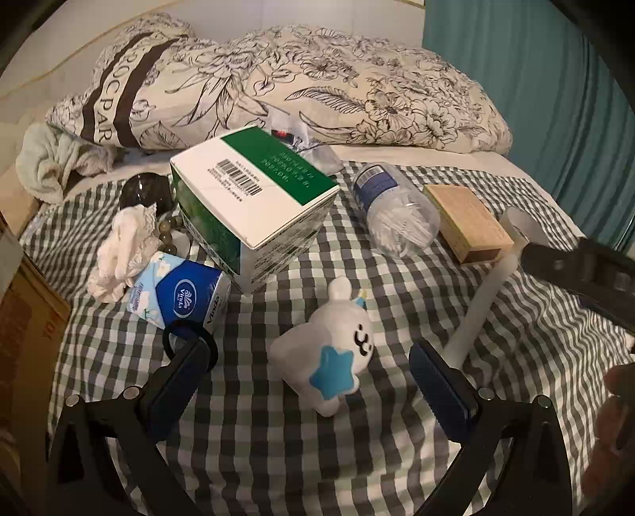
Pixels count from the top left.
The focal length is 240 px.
Q1. Work out how far point (348, 335) is from the camera's viewpoint. Use cm.
A1. Point (348, 335) sits about 12.7 cm away.

Q2. Work out how far point (167, 210) is from the camera's viewpoint. Use cm.
A2. Point (167, 210) sits about 25.2 cm away.

Q3. Work out how far the green-and-white box at pixel (254, 198) is from the camera's viewpoint. Use cm.
A3. The green-and-white box at pixel (254, 198) sits about 12.9 cm away.

Q4. Work out how far the bed at pixel (277, 456) is from the camera's viewpoint. Use cm.
A4. The bed at pixel (277, 456) sits about 10.5 cm away.

Q5. Work out how far the plush toy at pixel (326, 349) is from the camera's viewpoint. Use cm.
A5. The plush toy at pixel (326, 349) sits about 12.3 cm away.

Q6. Work out how far the blue tissue pack at pixel (183, 293) is from the camera's viewpoint. Use cm.
A6. The blue tissue pack at pixel (183, 293) sits about 14.5 cm away.

